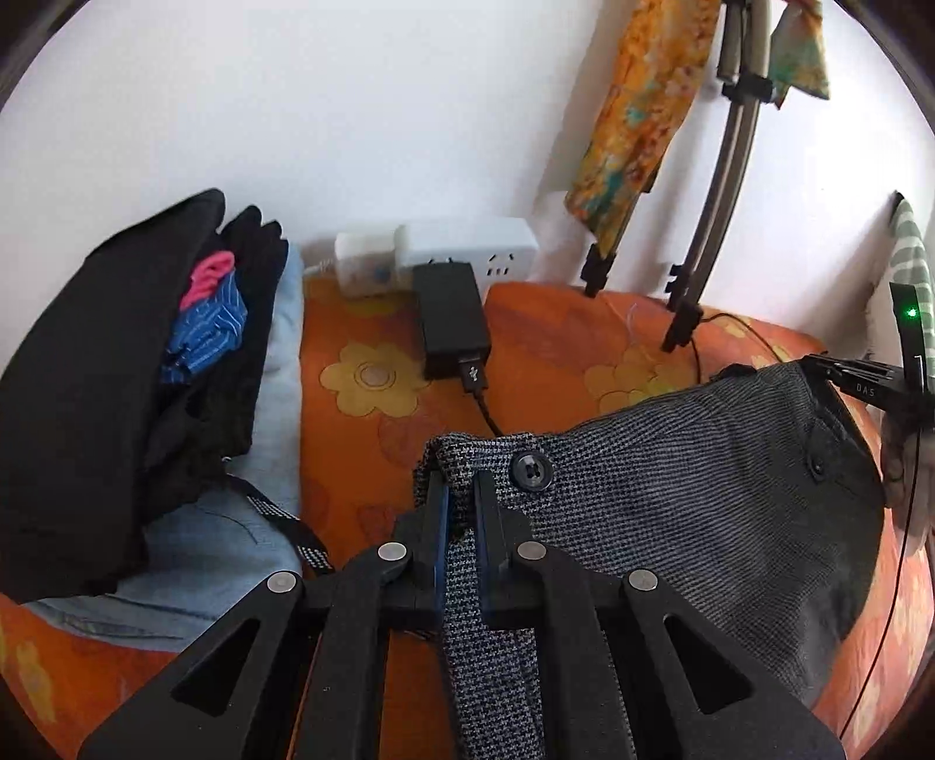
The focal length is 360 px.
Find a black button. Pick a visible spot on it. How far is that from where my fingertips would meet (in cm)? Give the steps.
Where the fingertips would meet: at (460, 482), depth ≈ 13.1 cm
Black button: at (532, 470), depth ≈ 13.9 cm
Forward = object depth − fingertip depth = 13.9 − 13.1 = 0.8 cm
Right of the fingertips ≈ 2.8 cm
Down from the fingertips ≈ -0.2 cm
Distance = √(forward² + right² + down²) = √(0.8² + 2.8² + (-0.2)²) = 2.9 cm
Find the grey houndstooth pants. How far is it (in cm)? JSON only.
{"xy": [672, 485], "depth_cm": 14.7}
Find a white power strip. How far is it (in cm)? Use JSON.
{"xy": [467, 248], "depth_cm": 21.4}
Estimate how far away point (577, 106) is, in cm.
19.8
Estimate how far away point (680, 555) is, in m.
0.13
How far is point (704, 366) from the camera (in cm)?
27.6
